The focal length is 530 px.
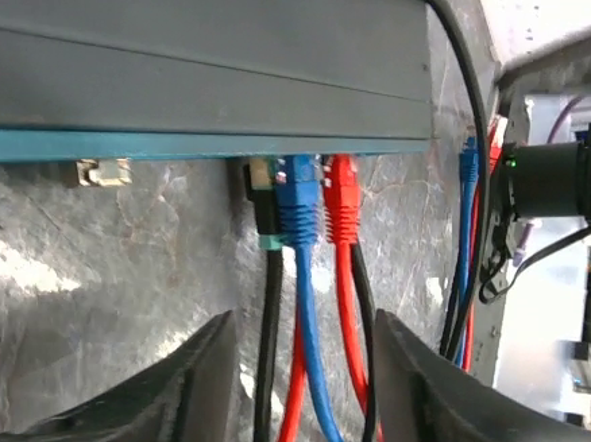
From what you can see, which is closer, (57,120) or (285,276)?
(57,120)

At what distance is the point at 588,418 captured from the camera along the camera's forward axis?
0.82 metres

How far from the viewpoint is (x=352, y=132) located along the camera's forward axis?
177mm

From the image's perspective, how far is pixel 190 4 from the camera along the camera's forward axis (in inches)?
4.78

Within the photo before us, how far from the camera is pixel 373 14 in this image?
0.627ft

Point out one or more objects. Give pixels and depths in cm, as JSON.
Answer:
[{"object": "switch", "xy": [167, 54], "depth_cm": 11.6}]

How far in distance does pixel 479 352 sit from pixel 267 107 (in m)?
0.34

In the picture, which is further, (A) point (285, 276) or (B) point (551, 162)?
(B) point (551, 162)

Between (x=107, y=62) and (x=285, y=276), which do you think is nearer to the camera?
(x=107, y=62)

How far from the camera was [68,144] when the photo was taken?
97 mm

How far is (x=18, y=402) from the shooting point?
12.8 cm

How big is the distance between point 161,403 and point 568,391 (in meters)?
0.87

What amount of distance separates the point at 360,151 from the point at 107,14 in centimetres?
10.0

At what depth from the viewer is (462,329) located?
353mm

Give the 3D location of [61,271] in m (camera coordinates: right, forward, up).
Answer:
(-0.061, 0.139, -0.013)

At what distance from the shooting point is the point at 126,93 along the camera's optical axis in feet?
0.35

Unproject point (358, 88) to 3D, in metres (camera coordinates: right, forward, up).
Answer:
(0.021, 0.182, 0.045)
